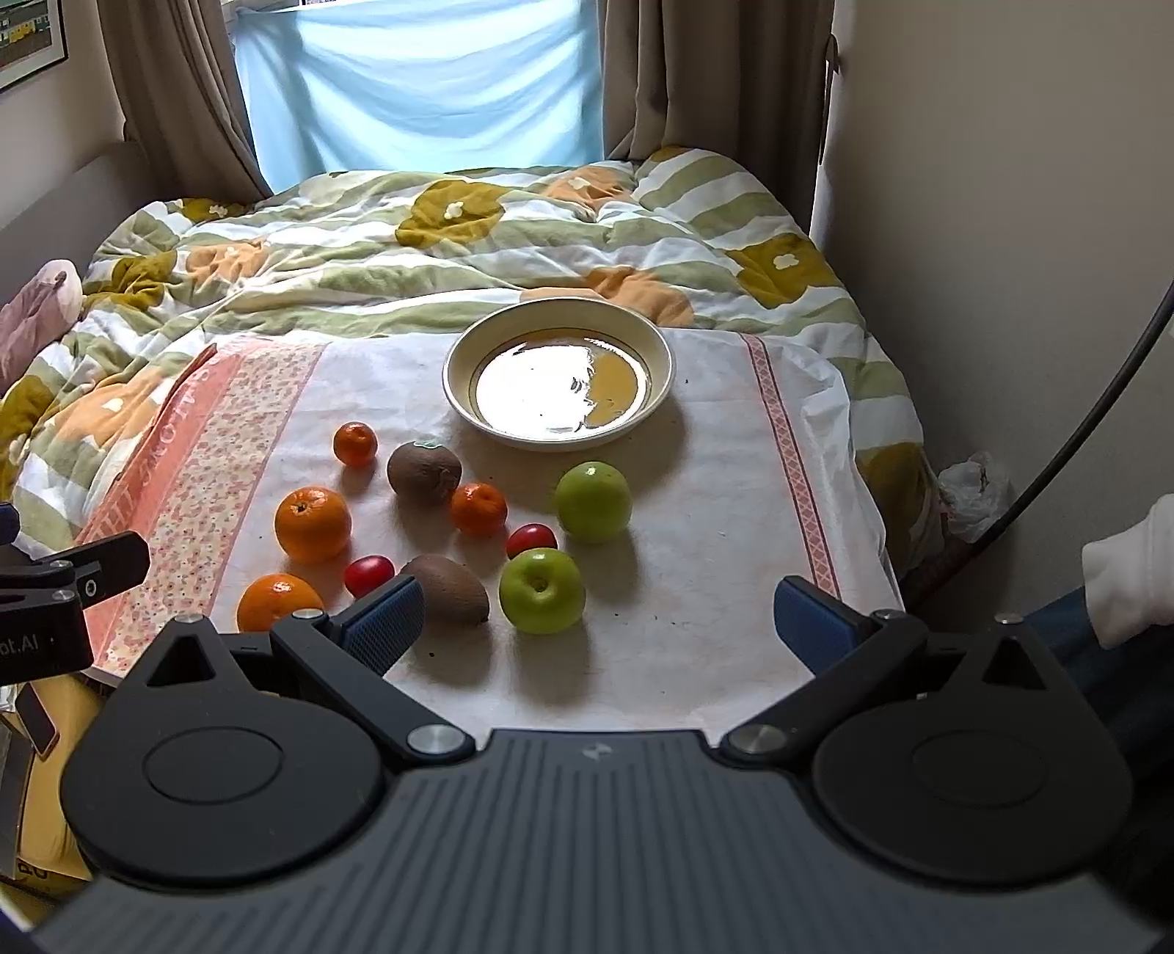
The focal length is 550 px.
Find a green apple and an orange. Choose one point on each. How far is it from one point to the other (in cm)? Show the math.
Green apple: at (540, 591), depth ≈ 31.9 cm
Orange: at (312, 525), depth ≈ 34.8 cm
Offset in the image plane ≈ 17.0 cm
Depth offset = 34.8 - 31.9 = 2.9 cm
Distance = √(offset in the image plane² + depth offset²) = √(17.0² + 2.9²) = 17.2 cm
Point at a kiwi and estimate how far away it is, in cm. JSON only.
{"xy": [454, 594], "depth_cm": 32.3}
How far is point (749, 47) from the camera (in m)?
1.105
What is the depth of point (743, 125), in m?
1.275
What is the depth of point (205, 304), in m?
0.979
